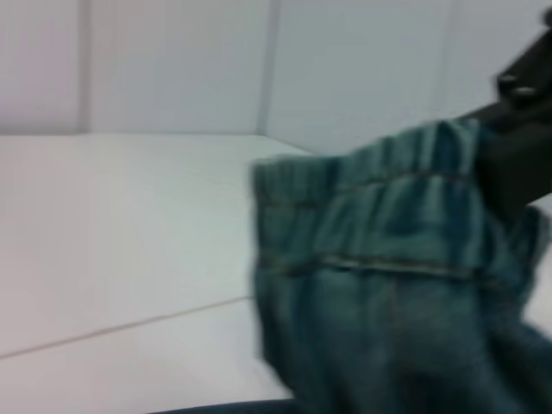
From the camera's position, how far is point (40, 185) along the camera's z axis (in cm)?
62.1

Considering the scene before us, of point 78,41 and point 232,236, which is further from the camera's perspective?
point 78,41

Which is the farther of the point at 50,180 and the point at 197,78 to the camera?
the point at 197,78

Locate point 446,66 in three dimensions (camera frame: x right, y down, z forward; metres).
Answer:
(0.274, -0.222, 0.826)

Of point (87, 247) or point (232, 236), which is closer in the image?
point (87, 247)

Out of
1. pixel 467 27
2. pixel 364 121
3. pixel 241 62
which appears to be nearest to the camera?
pixel 467 27

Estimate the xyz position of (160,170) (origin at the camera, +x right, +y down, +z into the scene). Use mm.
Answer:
(-159, -56, 764)

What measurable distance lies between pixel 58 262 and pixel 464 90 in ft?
2.095

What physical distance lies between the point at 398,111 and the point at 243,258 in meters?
0.502

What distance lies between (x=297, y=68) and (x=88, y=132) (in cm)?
41.8

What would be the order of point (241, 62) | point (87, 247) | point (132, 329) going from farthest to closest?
point (241, 62) > point (87, 247) > point (132, 329)

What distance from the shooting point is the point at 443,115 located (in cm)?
83.9

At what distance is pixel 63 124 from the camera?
35.25 inches

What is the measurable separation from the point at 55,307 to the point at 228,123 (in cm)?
77.5

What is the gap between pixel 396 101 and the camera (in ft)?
2.948

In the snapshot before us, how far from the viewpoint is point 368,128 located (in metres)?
0.948

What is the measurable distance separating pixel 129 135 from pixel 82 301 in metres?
0.599

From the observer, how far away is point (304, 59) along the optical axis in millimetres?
1034

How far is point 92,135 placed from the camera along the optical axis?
0.906 meters

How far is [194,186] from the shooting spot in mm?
716

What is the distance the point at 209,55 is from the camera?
1024 millimetres

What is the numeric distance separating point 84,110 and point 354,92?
478 mm

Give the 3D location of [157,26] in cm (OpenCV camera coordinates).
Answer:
(-19.9, -32.3, 93.4)
